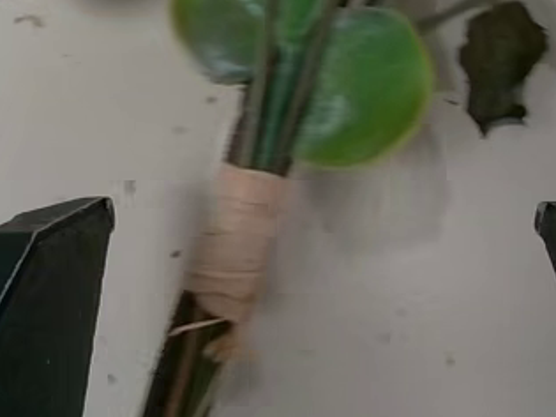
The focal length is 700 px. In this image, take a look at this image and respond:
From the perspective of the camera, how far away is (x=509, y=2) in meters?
0.162

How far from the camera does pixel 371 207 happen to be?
15.3 cm

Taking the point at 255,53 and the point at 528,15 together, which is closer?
the point at 255,53

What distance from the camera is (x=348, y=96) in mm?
129

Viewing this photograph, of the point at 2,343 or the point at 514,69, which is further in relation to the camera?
the point at 514,69

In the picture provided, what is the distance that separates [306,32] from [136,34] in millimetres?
47

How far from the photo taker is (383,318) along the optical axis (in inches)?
5.86

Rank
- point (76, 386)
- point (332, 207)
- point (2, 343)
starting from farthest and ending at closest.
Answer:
point (332, 207), point (76, 386), point (2, 343)

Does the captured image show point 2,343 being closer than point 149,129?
Yes

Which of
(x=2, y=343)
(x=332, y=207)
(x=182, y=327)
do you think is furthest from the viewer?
(x=332, y=207)

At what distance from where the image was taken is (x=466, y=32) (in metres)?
0.161

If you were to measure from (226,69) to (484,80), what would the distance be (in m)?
0.064

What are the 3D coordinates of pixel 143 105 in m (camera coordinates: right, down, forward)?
(-0.030, -0.023, 0.154)

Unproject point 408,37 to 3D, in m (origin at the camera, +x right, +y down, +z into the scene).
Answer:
(0.025, -0.033, 0.132)

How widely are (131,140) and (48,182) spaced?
0.020 meters

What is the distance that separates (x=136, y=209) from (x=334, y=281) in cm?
4.5

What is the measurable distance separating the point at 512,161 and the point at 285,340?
0.213 ft

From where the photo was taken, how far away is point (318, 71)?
0.129m

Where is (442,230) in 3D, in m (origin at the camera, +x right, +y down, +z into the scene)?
(0.036, 0.005, 0.154)

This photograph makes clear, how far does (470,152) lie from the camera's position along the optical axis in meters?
0.158

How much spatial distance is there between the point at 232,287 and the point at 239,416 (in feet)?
0.102

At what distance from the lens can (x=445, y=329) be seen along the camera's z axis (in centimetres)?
14.9

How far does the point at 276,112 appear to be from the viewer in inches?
5.07
